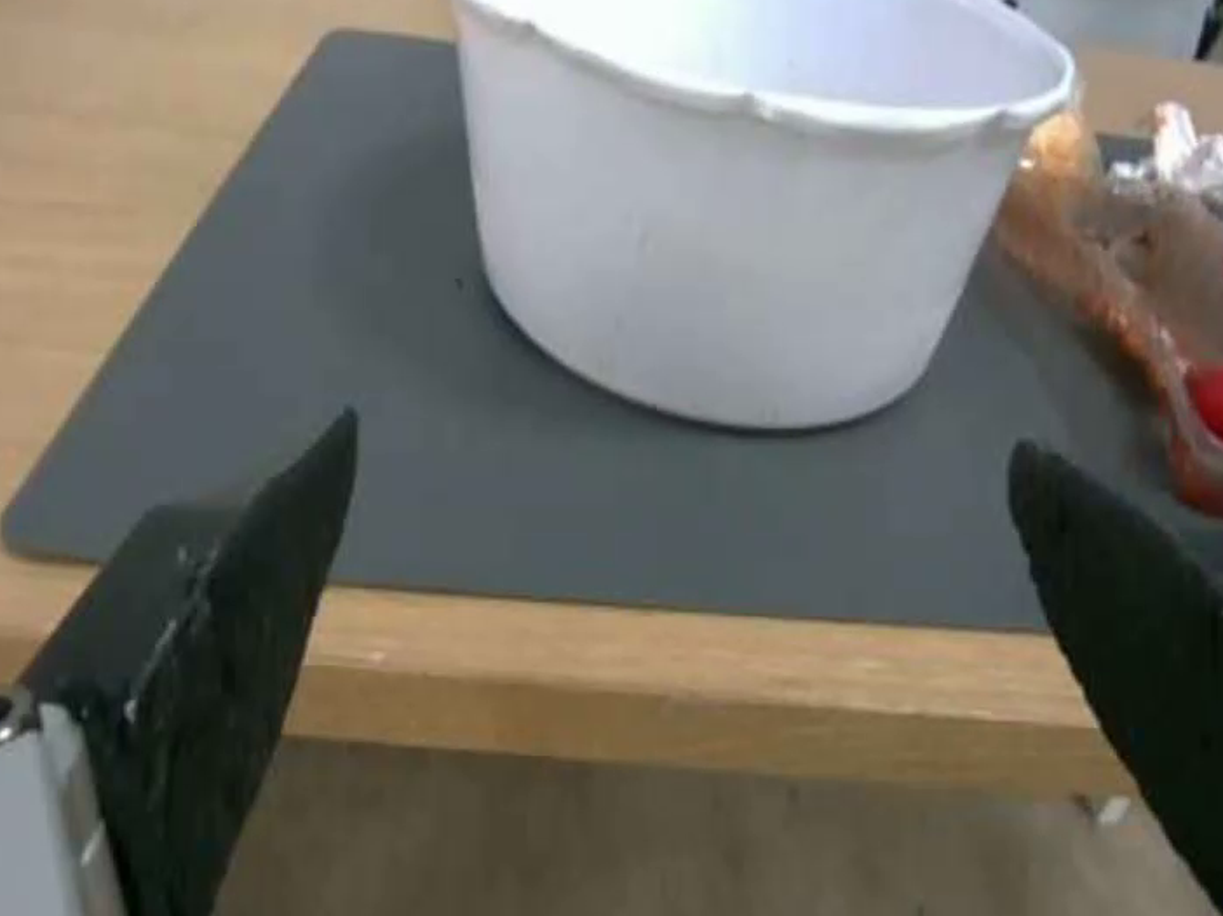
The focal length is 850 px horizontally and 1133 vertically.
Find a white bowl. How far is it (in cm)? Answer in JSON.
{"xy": [751, 126], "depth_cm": 22.7}
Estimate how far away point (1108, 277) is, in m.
0.343
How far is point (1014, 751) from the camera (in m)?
0.227
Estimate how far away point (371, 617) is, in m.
0.219
